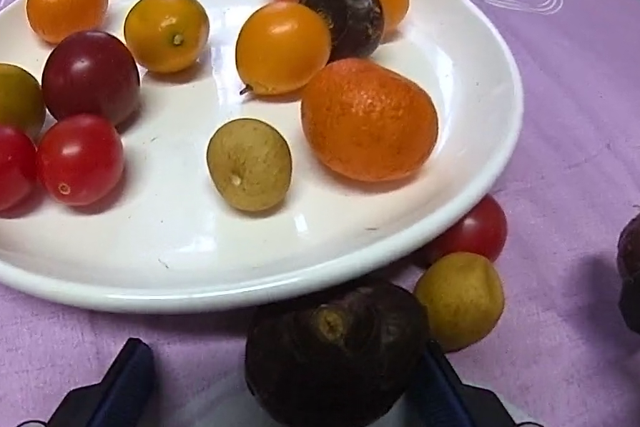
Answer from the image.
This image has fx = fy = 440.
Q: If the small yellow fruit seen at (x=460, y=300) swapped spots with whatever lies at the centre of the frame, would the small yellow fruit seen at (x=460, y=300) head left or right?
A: Left
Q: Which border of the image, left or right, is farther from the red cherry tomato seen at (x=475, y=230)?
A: Left
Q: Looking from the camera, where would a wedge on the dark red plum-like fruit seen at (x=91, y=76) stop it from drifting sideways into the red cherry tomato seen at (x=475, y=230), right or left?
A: Right
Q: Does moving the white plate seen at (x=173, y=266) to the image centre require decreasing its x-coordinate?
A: No
